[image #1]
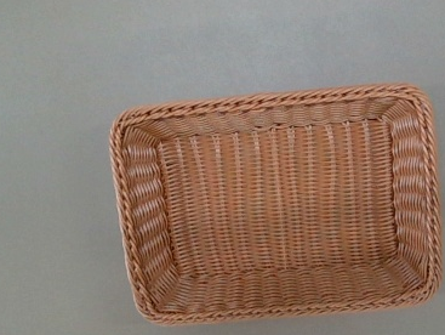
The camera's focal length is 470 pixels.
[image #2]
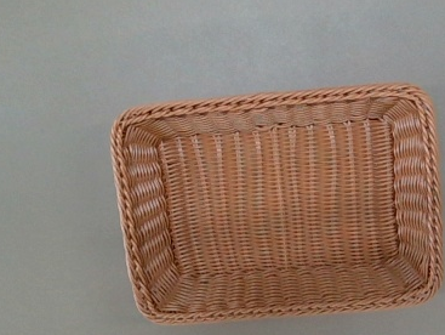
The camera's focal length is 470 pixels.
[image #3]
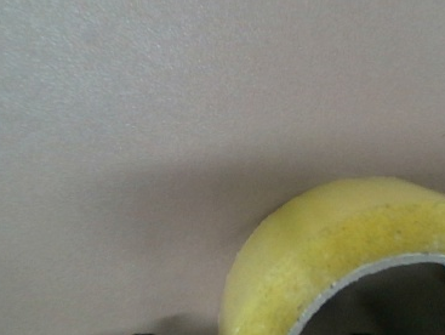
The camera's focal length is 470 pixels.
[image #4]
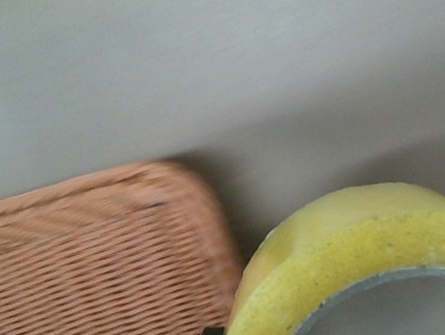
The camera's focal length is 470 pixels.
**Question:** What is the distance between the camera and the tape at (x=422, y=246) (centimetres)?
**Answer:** approximately 11.7 cm

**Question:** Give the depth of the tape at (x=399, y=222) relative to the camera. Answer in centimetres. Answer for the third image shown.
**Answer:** approximately 11.9 cm

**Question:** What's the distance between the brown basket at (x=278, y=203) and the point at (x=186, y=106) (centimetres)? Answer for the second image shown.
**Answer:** approximately 15.6 cm

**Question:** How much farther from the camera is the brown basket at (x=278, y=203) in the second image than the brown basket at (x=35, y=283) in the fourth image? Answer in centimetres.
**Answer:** 20.1 cm

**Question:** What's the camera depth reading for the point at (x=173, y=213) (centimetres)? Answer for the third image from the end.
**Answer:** approximately 57.0 cm

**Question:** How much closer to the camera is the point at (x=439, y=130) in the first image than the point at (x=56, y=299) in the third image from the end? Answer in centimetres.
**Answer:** 8.4 cm

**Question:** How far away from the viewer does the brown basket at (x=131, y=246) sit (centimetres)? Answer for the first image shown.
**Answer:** approximately 52.0 cm

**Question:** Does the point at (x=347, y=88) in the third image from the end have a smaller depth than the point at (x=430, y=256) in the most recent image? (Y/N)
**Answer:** N

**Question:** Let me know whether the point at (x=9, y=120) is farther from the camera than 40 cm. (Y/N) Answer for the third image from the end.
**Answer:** Y

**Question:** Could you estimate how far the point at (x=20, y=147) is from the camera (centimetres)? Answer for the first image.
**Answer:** approximately 58.8 cm

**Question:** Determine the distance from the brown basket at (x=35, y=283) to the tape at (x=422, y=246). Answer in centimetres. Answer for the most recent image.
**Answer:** approximately 30.3 cm

